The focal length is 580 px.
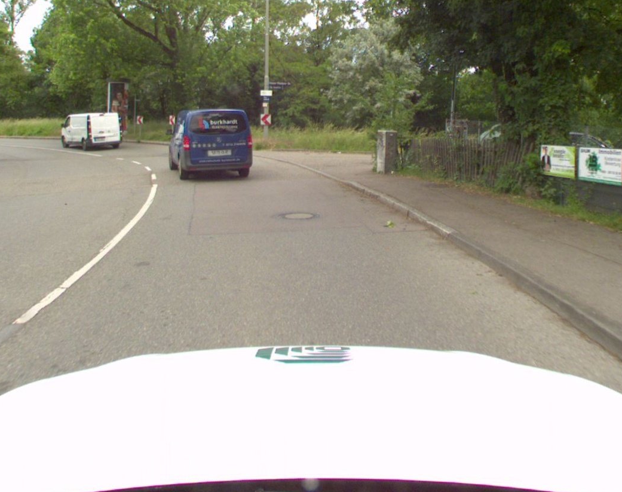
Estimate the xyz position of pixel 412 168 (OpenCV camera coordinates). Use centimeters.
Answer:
(246, -188, 1409)

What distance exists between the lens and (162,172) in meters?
17.0

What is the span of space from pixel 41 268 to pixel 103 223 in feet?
8.44

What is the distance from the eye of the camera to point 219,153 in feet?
47.0

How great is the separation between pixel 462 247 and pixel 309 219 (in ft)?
9.16

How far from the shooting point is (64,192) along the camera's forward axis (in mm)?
13291

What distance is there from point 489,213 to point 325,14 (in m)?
41.5

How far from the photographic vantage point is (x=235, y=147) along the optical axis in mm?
14439

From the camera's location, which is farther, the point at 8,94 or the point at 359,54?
the point at 8,94

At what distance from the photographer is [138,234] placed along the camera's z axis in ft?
26.2

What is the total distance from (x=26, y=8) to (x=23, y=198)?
13621 mm

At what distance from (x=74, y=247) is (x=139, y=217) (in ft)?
6.94

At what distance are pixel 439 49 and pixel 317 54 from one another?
3214 centimetres

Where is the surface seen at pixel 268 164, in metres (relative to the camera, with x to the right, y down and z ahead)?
(-1.42, -2.63, 18.68)

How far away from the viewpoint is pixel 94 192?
42.5 ft

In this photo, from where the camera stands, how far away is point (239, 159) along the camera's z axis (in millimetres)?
14526

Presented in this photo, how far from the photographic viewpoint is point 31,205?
1115 centimetres

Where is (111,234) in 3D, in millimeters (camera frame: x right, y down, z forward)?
(-2698, -164, 7863)

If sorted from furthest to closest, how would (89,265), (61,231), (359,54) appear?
(359,54), (61,231), (89,265)

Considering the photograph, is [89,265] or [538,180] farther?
[538,180]

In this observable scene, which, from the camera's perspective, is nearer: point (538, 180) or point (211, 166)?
point (538, 180)

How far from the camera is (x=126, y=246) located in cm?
716

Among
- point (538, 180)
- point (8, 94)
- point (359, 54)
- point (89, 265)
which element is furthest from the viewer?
point (8, 94)
